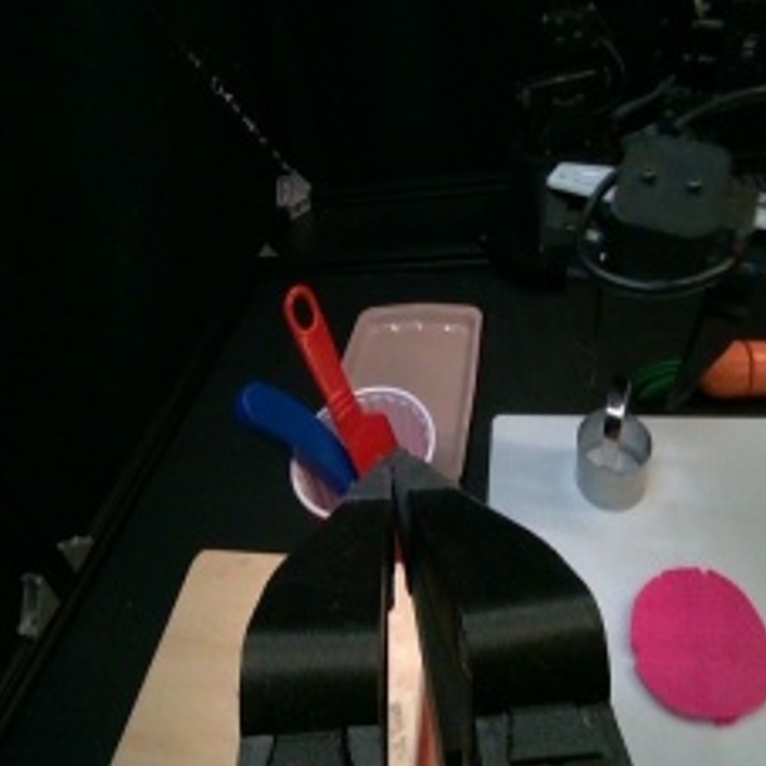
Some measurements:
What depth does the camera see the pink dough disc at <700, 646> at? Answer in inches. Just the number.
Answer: 13.2
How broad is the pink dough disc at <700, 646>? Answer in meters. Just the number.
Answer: 0.082
